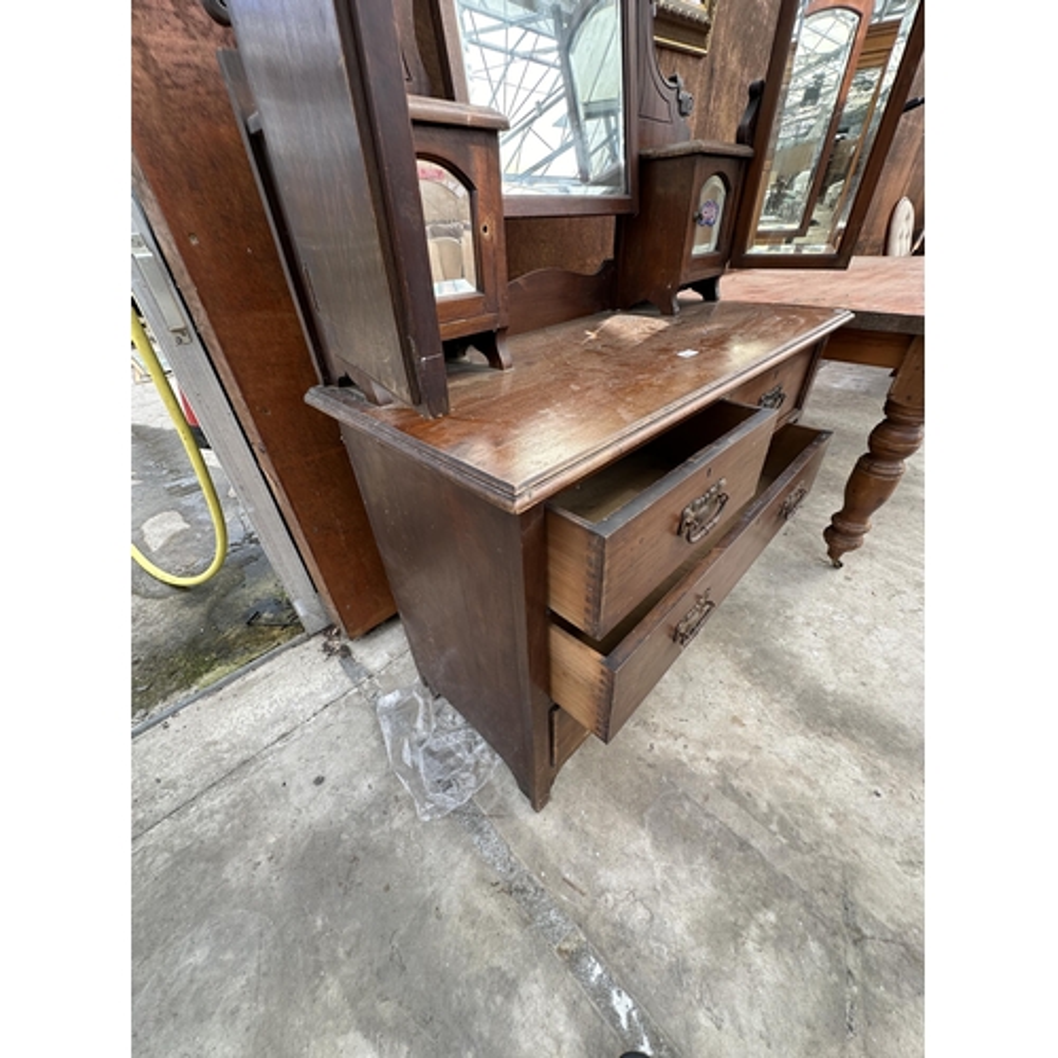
In terms of depth, which comes first from the camera: the point at [212, 176] or the point at [906, 3]? The point at [212, 176].
What is the depth value of the mirror glass @ [447, 229]? Give it in cm. ~86.3 centimetres.
What distance separates the point at [460, 229] from the camera? Give it in cm. ~86.9 centimetres.
